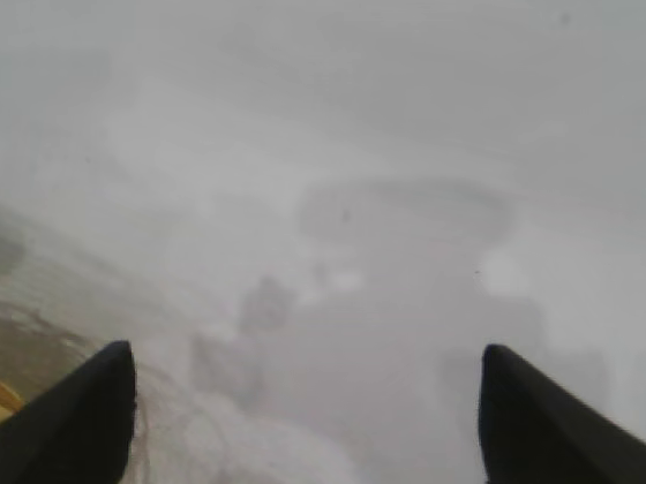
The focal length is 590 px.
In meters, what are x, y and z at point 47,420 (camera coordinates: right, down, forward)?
(-0.041, 0.027, 0.088)

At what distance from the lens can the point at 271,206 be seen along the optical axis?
242mm

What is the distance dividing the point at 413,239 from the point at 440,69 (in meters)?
0.068

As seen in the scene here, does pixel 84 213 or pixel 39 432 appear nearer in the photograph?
pixel 39 432

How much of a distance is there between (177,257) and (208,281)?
1.7 cm

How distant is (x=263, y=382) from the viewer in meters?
0.239

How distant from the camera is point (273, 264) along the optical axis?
0.241m

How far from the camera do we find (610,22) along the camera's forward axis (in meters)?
0.227

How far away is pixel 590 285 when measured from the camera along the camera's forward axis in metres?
0.223

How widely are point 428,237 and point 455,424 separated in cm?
7.1

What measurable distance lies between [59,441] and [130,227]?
177 mm

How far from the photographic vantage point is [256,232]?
0.243 meters

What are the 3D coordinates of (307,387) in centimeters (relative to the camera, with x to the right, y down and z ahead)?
(-0.6, 5.8, 23.6)

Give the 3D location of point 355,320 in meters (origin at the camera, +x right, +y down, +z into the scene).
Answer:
(0.013, 0.031, 0.235)

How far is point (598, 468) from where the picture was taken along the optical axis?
79 mm

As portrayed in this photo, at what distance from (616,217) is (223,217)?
15.2 cm

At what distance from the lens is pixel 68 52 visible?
0.853 feet

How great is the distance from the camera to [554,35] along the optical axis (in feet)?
0.755

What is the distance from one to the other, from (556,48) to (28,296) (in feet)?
0.786

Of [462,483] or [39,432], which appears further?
[462,483]
